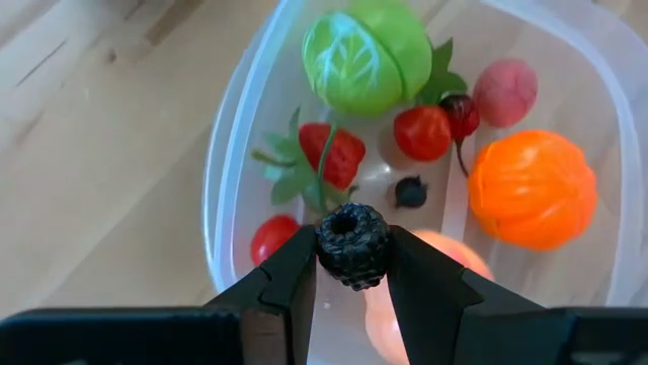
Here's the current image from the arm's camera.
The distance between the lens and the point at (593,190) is 13.8 cm.
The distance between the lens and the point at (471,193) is 15.4 cm.
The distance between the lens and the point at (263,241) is 13.7 cm.
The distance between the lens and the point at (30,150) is 14.9 cm.
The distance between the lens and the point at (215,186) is 15.1 cm.
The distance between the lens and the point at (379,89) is 12.4 cm.
